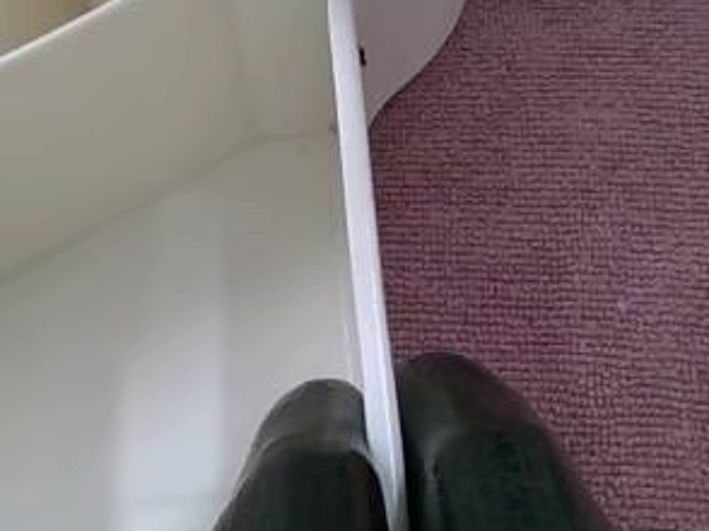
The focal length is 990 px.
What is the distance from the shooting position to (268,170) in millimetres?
150

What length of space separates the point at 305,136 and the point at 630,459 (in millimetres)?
67

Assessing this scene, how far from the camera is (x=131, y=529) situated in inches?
4.99

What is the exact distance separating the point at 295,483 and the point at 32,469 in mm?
79

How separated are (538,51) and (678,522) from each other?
0.071 metres

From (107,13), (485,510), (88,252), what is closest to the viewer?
(485,510)

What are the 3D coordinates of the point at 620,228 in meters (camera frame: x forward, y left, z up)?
(0.135, -0.036, 0.005)

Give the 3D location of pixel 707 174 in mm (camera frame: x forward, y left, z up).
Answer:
(138, -48, 12)

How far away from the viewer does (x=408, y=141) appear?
0.477ft

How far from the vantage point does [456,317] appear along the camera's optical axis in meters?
0.132

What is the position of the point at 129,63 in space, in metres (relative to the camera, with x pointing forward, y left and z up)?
(0.130, 0.030, 0.026)

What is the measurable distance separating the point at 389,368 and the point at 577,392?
0.046m

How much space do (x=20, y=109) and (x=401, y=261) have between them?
54 millimetres

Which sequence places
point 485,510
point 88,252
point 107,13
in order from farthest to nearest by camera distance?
point 88,252, point 107,13, point 485,510

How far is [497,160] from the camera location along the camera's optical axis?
0.468ft

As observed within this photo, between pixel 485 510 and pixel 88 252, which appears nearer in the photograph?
pixel 485 510

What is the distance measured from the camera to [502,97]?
0.483ft

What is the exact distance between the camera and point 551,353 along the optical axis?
128mm

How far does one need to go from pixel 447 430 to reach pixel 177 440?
0.067 metres

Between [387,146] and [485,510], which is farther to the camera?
[387,146]

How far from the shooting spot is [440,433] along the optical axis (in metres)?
0.074

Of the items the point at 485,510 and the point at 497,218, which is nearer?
the point at 485,510

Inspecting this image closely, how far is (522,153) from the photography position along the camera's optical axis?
143 mm
